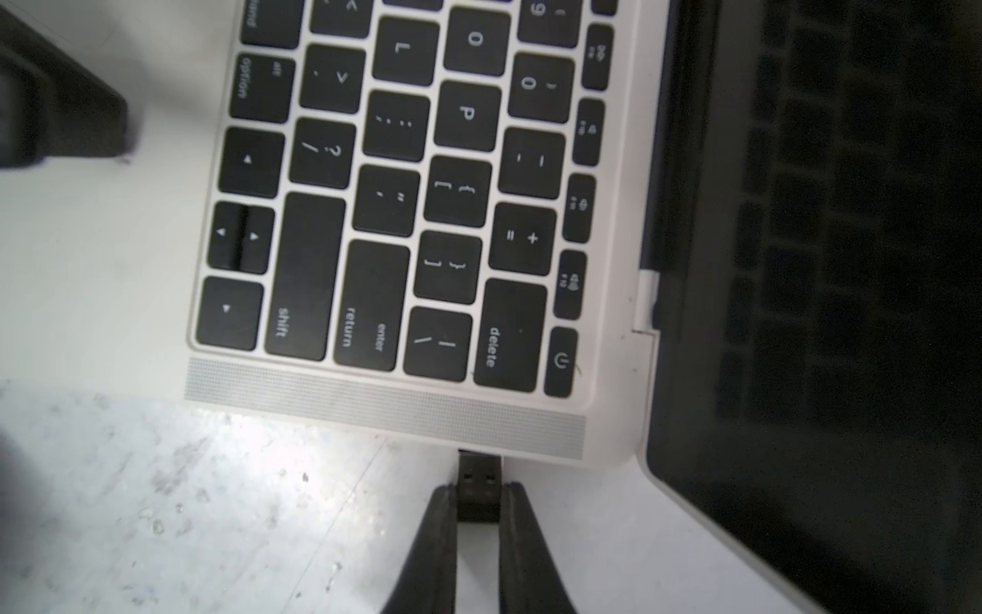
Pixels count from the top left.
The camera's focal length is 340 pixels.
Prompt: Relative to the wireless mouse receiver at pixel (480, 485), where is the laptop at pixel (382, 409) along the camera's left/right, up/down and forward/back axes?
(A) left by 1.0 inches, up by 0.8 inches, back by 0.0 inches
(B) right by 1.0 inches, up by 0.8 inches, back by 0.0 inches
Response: A

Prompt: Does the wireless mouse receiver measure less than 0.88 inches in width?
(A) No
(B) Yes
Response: B

